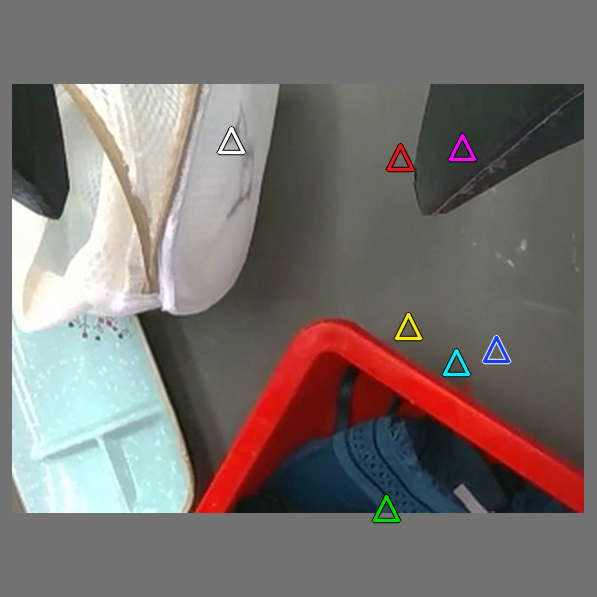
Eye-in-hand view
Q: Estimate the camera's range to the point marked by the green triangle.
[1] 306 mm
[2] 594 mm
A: [1] 306 mm
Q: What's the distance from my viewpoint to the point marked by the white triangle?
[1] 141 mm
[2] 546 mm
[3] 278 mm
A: [3] 278 mm
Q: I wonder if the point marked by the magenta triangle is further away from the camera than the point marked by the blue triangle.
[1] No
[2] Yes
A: [1] No
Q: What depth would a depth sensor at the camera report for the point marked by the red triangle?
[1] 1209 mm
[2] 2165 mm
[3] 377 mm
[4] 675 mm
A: [3] 377 mm
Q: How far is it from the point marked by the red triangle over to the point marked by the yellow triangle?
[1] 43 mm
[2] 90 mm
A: [2] 90 mm
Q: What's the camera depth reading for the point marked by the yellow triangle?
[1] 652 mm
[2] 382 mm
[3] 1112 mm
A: [2] 382 mm
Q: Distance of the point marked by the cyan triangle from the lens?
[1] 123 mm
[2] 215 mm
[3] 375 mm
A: [3] 375 mm
